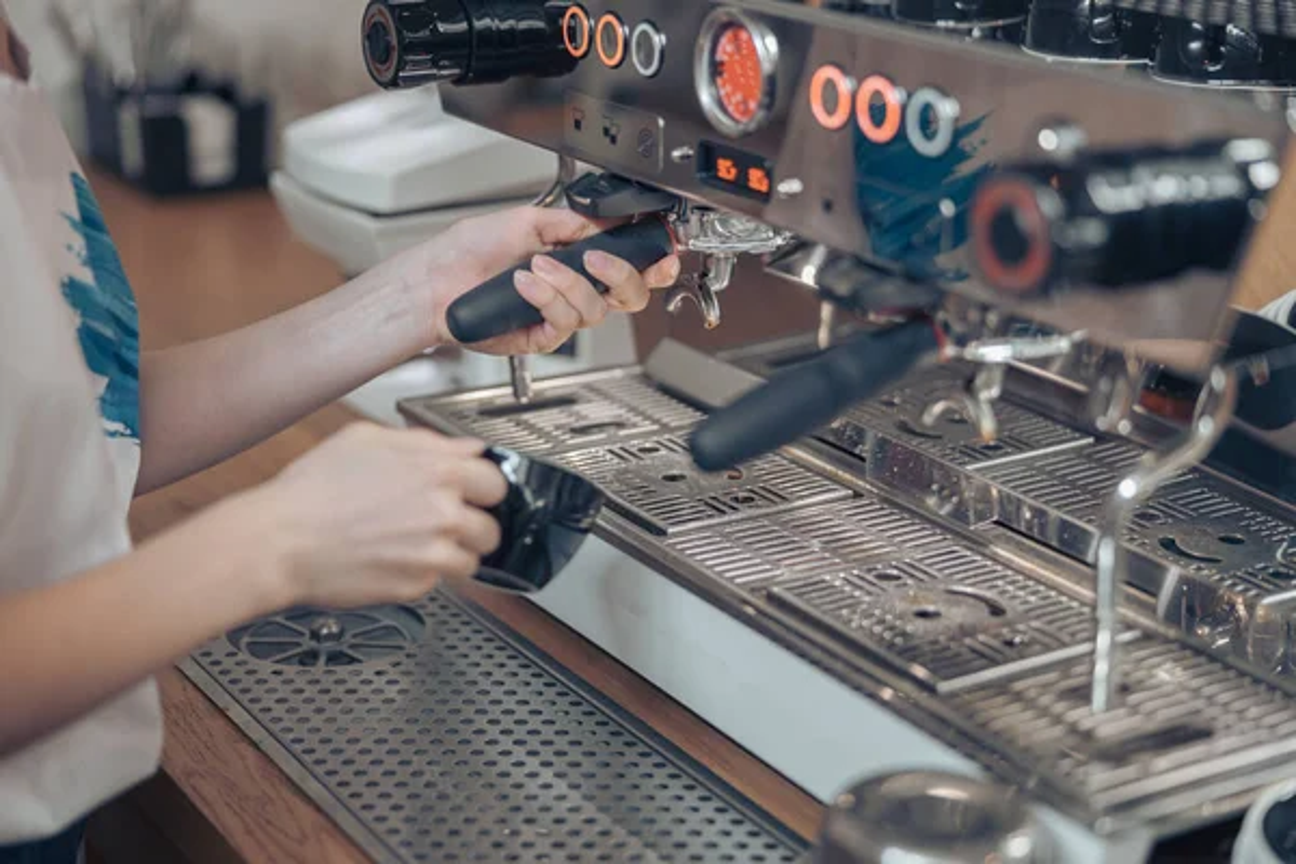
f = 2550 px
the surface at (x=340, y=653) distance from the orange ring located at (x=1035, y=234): 0.5 m
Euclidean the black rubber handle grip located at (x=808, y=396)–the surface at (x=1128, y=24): 0.3 m
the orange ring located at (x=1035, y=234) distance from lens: 1.0 m
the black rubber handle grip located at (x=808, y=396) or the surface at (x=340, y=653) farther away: the surface at (x=340, y=653)
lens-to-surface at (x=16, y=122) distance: 1.3 m
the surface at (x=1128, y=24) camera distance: 1.3 m
